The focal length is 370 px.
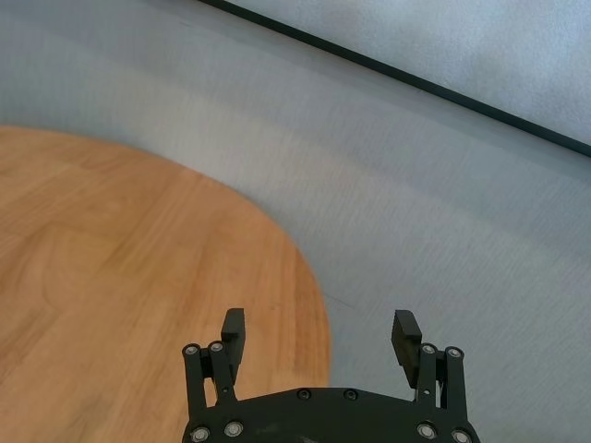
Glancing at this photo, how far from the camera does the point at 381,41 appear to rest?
0.439 meters

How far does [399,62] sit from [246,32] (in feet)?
0.690

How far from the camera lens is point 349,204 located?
1.810 ft

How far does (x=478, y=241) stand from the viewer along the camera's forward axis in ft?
1.712

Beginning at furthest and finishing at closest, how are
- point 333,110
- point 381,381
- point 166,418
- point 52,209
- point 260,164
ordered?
1. point 381,381
2. point 260,164
3. point 333,110
4. point 52,209
5. point 166,418

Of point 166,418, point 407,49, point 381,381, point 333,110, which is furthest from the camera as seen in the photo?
point 381,381

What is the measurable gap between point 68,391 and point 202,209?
292mm

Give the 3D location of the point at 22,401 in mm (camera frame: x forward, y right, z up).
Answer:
(228, -172, -112)

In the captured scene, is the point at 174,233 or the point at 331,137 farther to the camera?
the point at 331,137

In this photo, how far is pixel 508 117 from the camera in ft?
1.424

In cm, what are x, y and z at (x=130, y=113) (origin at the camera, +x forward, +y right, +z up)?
(58.6, -26.7, 17.9)

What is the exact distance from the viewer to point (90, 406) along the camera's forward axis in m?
0.238

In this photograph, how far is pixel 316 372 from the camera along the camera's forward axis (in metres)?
0.324

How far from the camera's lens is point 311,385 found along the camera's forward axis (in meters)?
0.311

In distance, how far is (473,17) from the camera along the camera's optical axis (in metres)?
0.405

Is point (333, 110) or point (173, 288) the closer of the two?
point (173, 288)

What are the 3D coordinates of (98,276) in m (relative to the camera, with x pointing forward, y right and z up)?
(0.336, -0.183, -0.049)

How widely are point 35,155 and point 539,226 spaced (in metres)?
0.682

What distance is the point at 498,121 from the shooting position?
1.491 feet

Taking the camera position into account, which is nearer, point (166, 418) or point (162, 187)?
point (166, 418)

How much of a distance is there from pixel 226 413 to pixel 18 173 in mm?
464

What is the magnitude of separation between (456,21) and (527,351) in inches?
19.50

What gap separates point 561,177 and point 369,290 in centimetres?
30.9
